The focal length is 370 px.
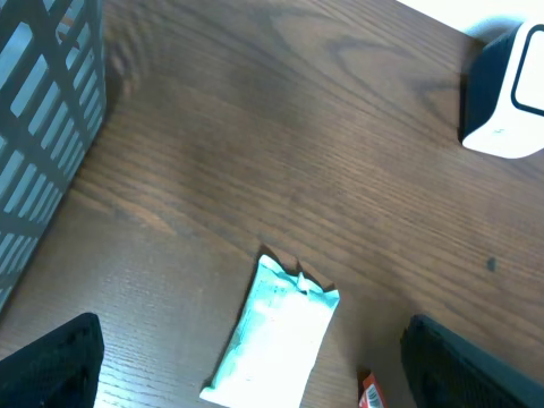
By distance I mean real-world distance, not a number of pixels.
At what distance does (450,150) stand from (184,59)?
313 millimetres

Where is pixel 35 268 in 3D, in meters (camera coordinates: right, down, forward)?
(-0.197, 0.053, 0.293)

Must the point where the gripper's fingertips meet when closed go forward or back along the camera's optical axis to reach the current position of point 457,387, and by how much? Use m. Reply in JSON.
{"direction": "back", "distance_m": 0.021}

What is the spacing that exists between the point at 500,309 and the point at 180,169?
37.5cm

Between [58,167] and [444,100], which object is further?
[444,100]

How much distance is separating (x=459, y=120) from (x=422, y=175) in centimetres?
9.1

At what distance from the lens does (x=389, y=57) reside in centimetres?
43.5

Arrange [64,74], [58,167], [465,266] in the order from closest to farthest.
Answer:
[64,74] → [58,167] → [465,266]

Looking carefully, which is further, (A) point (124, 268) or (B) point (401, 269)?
(B) point (401, 269)

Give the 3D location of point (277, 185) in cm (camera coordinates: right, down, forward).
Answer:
(0.4, -1.9, 36.7)

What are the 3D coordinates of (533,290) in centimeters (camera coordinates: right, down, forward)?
(29.7, 9.9, 43.3)

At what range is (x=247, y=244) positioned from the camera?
1.143ft

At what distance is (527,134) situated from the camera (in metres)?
0.401

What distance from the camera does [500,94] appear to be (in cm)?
38.5

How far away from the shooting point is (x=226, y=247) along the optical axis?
1.121ft

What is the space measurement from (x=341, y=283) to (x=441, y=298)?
4.55 inches

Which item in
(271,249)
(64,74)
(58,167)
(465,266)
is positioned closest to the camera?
(64,74)

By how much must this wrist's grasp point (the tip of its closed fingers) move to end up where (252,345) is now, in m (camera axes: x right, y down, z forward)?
(-0.010, 0.085, 0.215)

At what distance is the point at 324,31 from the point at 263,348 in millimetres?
340

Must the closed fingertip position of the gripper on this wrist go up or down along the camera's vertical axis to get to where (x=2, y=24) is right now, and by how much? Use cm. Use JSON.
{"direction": "up", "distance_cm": 9.0}

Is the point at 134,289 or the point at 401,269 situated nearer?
the point at 134,289

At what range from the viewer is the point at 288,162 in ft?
1.231

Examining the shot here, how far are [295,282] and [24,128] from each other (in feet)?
0.810

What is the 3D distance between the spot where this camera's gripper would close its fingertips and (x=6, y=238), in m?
0.163

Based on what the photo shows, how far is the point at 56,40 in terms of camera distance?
0.149 meters

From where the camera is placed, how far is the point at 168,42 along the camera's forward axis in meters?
0.362

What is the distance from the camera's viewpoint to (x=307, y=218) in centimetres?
37.0
